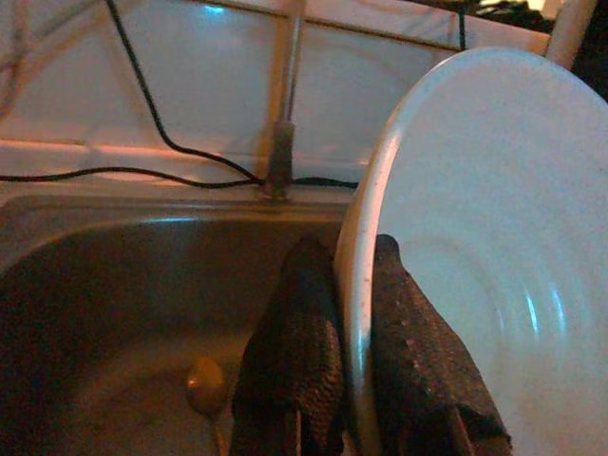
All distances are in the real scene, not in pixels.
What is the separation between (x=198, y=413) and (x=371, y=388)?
38.0cm

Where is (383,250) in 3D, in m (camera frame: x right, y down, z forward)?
(0.016, 0.004, 0.076)

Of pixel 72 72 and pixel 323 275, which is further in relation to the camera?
pixel 72 72

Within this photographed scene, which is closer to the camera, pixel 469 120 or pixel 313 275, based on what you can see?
pixel 313 275

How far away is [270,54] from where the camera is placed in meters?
0.41

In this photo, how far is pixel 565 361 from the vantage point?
0.513ft

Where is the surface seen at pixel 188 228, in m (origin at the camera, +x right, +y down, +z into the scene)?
(-0.116, -0.001, 0.386)

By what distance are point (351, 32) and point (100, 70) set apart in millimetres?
269

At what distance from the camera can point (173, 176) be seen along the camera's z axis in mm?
440

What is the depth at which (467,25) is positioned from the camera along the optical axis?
0.46 m

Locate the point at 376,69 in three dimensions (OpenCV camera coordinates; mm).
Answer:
(88, -193, 460)

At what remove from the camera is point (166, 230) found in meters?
0.38

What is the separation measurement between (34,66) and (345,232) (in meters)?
0.41

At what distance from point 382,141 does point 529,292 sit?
0.408 ft

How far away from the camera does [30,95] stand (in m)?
0.37

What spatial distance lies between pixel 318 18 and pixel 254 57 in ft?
0.27

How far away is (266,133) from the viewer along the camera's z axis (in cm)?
45.5

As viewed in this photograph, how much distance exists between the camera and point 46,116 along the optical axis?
1.269ft

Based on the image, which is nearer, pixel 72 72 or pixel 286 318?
pixel 286 318

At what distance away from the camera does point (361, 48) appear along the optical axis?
0.44 m

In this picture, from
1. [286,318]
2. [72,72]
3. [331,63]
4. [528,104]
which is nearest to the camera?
[286,318]

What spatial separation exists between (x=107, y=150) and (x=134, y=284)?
15.5cm

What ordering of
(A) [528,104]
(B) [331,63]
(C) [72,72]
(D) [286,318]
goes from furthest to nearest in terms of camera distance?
(B) [331,63] → (C) [72,72] → (A) [528,104] → (D) [286,318]
